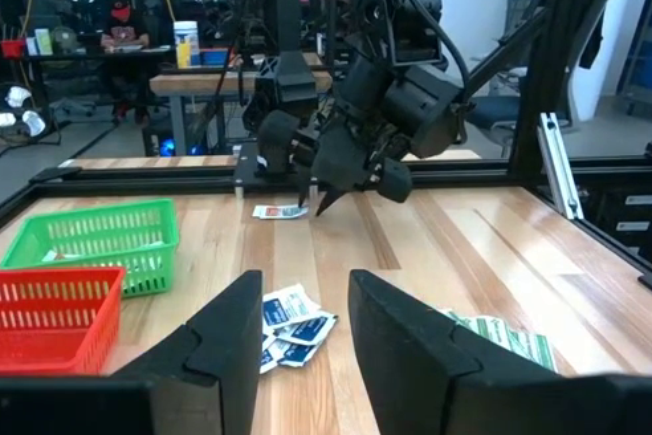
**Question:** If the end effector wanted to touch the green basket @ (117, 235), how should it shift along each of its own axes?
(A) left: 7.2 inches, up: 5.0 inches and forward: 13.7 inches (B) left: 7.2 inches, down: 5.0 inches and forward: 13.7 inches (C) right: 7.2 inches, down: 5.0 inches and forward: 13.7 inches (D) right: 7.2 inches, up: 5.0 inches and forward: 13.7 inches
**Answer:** B

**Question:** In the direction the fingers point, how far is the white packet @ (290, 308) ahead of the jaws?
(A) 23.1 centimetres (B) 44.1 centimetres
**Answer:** A

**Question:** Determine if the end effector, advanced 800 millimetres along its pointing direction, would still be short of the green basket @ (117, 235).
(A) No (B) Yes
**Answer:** A

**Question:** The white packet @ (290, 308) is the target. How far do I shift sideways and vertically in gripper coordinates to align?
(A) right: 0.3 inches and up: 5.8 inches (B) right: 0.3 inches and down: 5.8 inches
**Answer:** B

